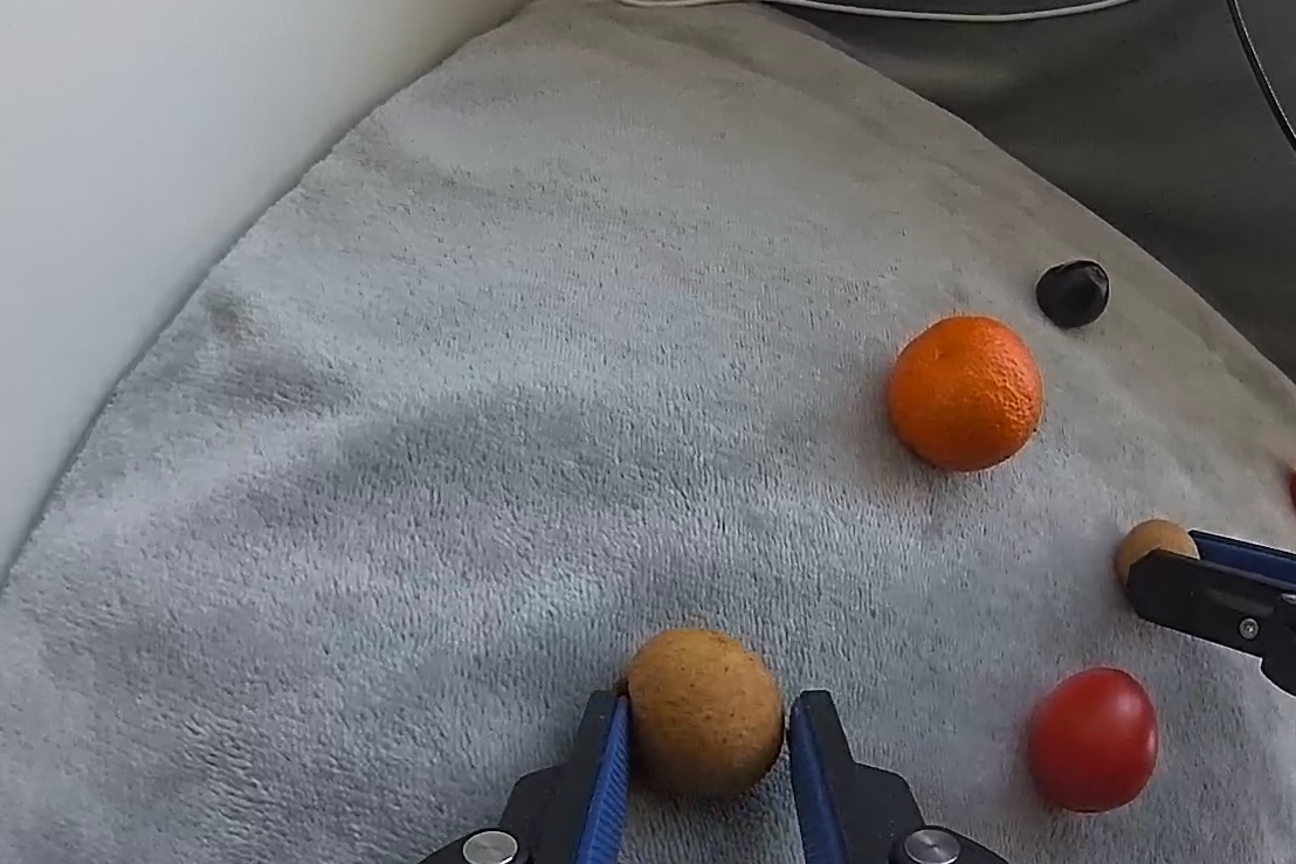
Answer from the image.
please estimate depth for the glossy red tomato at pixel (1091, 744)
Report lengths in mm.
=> 131 mm.
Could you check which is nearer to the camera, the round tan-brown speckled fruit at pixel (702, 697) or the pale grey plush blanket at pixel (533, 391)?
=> The round tan-brown speckled fruit.
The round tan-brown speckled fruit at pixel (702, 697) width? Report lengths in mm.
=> 25 mm.
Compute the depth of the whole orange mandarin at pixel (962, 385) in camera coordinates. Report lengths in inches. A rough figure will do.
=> 6 in.
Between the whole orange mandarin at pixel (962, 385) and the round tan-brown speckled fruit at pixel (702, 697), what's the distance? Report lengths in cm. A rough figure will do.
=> 9 cm.
